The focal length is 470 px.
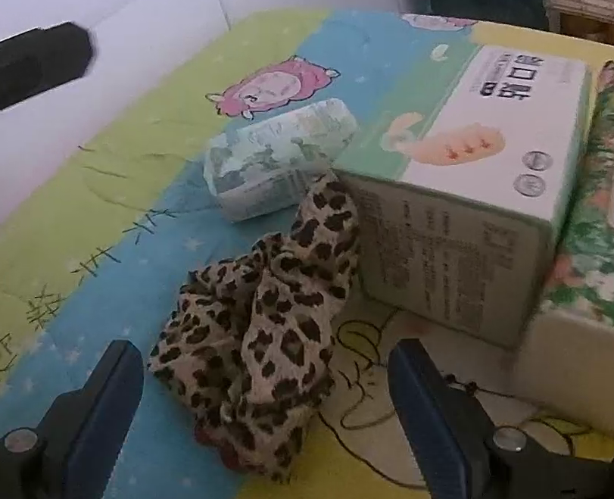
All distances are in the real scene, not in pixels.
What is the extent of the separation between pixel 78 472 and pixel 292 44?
0.35 meters

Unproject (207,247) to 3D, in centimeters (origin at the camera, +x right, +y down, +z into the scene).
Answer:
(-4.7, -0.1, 21.6)

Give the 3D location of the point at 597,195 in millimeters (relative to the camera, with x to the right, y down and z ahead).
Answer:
(84, -14, 115)

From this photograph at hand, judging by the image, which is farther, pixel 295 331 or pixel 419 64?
pixel 419 64

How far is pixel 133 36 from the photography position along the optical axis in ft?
1.14

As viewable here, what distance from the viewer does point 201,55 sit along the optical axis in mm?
378

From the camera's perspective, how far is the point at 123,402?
9.7 centimetres

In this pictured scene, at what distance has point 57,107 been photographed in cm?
31.0

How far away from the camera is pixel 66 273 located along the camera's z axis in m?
0.23

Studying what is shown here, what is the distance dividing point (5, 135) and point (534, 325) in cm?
34.0

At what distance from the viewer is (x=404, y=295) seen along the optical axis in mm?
161

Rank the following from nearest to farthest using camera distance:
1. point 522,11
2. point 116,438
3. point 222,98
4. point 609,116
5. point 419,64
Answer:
1. point 116,438
2. point 609,116
3. point 419,64
4. point 222,98
5. point 522,11

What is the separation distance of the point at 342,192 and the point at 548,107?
7.0cm

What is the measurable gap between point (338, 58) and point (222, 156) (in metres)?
0.15

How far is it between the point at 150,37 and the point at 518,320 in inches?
14.63

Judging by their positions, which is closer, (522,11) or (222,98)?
(222,98)

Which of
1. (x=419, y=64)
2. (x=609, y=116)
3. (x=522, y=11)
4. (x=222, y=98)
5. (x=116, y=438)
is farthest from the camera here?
(x=522, y=11)

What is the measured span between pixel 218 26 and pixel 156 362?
38.1cm

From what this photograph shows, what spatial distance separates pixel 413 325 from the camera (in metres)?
0.17

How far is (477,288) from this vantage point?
0.441 feet

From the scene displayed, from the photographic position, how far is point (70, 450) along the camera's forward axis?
0.230ft

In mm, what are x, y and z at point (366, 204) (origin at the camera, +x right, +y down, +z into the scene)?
(17, -13, 135)
